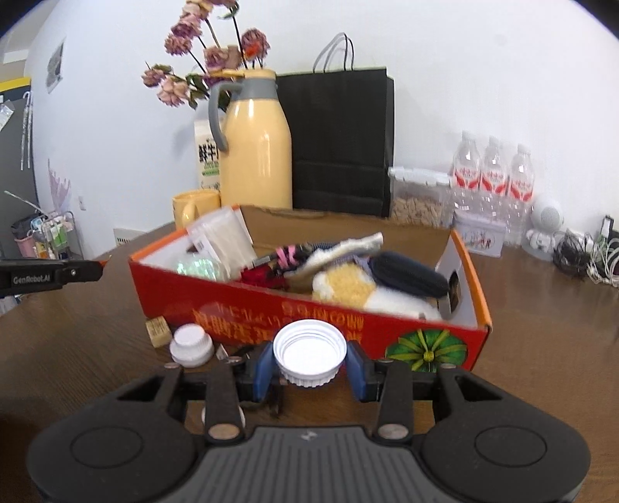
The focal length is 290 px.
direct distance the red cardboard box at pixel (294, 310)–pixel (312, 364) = 70 mm
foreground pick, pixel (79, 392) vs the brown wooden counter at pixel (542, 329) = pixel (79, 392)
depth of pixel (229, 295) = 219 mm
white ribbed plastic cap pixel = (310, 352)
